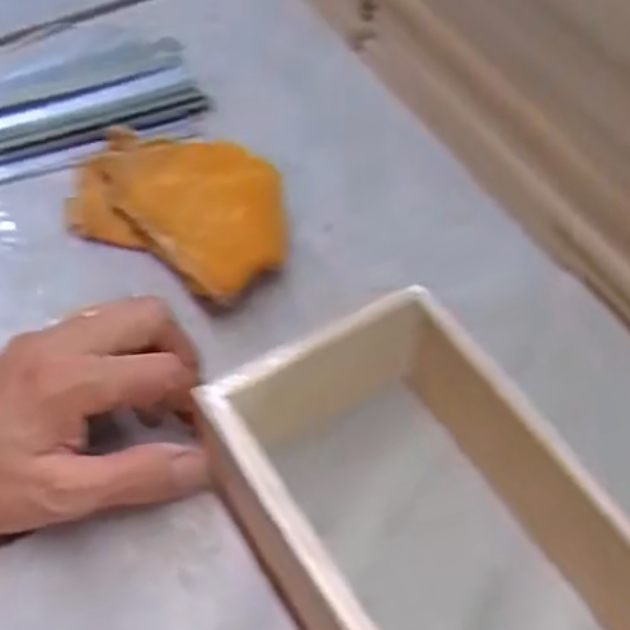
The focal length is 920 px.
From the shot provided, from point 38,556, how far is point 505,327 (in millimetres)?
223

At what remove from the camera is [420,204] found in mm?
481

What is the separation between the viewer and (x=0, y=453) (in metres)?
0.332

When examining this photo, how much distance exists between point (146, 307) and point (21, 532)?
99mm

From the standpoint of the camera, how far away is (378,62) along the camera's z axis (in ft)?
1.720

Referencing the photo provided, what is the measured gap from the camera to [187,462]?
356 millimetres

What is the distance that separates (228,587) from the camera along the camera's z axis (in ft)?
1.134

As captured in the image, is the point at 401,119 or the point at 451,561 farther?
the point at 401,119

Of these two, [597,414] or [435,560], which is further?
[597,414]

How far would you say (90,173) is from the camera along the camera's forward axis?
1.568 feet

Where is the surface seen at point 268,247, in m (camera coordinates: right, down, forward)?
(-0.021, -0.030, 0.416)

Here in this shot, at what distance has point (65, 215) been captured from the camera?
472mm

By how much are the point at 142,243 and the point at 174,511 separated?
149 mm

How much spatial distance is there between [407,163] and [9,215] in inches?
8.29

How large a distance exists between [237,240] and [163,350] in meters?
0.075

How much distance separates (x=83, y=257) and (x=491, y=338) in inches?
7.98

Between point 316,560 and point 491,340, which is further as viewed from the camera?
point 491,340

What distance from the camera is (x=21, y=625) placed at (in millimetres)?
329

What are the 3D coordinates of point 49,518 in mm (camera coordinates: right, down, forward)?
(-97, 74, 336)

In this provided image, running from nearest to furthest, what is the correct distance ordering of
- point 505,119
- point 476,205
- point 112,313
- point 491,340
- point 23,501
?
1. point 23,501
2. point 112,313
3. point 491,340
4. point 476,205
5. point 505,119

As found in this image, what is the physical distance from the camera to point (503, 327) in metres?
0.422

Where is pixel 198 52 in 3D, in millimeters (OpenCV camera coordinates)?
(-71, -159, 564)

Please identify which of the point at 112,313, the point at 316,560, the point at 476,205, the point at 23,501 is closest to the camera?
the point at 316,560
